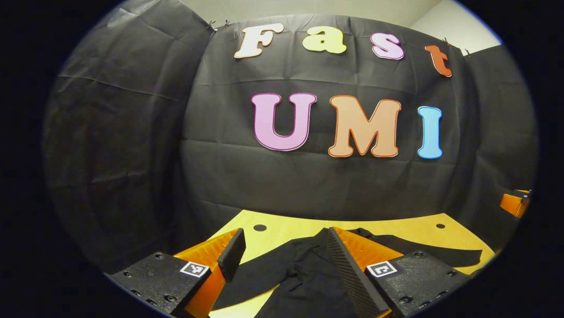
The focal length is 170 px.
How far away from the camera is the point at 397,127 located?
61.6 cm

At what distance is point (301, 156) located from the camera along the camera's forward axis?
0.734m

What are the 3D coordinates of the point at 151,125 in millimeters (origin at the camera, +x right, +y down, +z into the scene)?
(-594, -160, 565)

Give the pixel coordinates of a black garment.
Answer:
(309, 285)

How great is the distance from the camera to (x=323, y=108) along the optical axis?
2.267ft

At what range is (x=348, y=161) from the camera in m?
0.685

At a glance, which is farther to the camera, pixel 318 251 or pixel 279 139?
pixel 279 139

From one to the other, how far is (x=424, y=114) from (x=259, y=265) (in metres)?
0.984

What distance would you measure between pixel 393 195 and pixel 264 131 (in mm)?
725

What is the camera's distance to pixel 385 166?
0.651m

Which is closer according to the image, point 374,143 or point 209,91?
point 374,143

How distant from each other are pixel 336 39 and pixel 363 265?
100.2 cm

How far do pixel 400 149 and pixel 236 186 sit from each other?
2.682 feet

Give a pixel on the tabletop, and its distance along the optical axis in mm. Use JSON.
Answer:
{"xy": [288, 232], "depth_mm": 590}

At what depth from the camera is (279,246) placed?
18.81 inches

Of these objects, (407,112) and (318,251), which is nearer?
(318,251)

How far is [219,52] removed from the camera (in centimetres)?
79.1

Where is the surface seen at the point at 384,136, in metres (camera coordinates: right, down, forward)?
(0.456, -0.109, 0.634)

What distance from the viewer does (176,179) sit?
0.782 meters
